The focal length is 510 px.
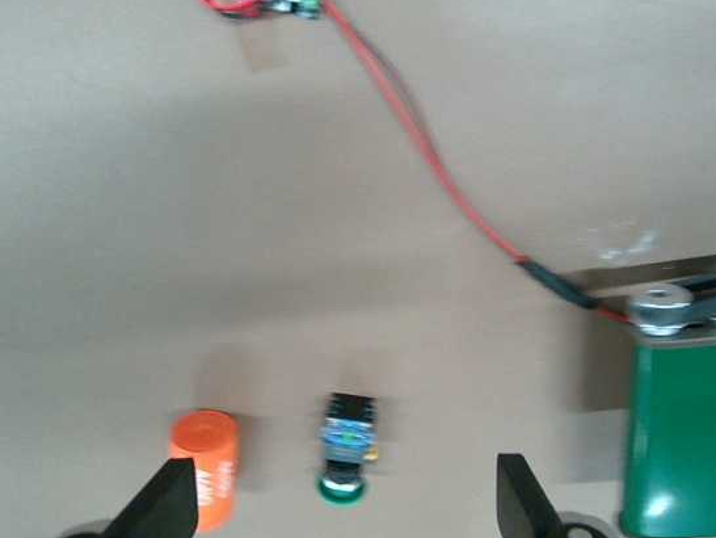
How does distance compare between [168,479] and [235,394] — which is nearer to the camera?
[168,479]

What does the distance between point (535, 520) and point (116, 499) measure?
0.435 m

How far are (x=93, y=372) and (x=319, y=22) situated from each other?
296mm

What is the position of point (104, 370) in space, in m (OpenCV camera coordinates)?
(-0.189, 0.076, 0.386)

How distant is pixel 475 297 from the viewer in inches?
13.25

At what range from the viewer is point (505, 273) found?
1.076 feet

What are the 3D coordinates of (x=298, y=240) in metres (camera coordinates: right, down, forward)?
(-0.038, -0.018, 0.331)

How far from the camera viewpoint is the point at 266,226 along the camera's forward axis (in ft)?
1.078

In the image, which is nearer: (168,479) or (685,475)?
(168,479)

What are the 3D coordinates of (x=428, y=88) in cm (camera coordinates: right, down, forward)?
(4.0, -10.2, 28.7)

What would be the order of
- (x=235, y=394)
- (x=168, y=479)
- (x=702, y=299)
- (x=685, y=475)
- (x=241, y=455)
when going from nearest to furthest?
(x=168, y=479)
(x=702, y=299)
(x=685, y=475)
(x=235, y=394)
(x=241, y=455)

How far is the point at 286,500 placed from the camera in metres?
0.428

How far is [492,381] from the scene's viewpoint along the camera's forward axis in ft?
1.189

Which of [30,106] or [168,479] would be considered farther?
[30,106]

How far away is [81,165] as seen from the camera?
32.2cm

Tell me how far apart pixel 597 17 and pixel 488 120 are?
76 mm

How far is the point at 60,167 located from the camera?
0.323m

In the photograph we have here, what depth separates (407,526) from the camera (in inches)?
16.92

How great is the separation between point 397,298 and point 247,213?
0.370 feet

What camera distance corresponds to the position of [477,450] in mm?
390

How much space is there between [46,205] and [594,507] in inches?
18.31

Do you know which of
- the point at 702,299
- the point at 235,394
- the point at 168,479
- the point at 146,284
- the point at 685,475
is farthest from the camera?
the point at 235,394

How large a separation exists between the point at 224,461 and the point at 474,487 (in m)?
0.198
